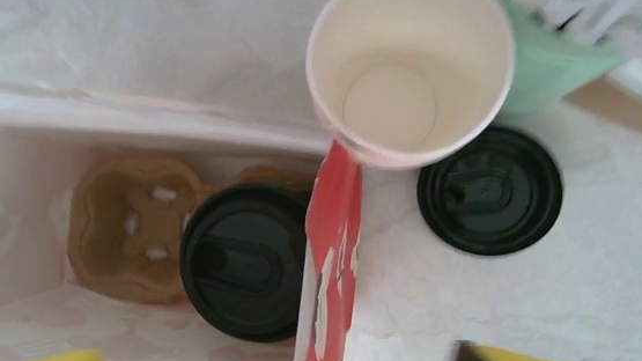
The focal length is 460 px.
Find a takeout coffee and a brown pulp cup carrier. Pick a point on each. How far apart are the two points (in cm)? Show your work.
Takeout coffee: pixel (246, 260), depth ~ 24.2 cm
Brown pulp cup carrier: pixel (127, 225), depth ~ 38.1 cm
Difference across the image ~ 10.8 cm
Depth difference = 38.1 - 24.2 = 13.9 cm
Total distance = sqrt(difference across the image**2 + depth difference**2) = sqrt(10.8**2 + 13.9**2) = 17.6 cm
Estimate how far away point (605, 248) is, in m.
0.33
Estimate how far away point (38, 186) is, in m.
0.30
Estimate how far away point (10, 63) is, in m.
0.41
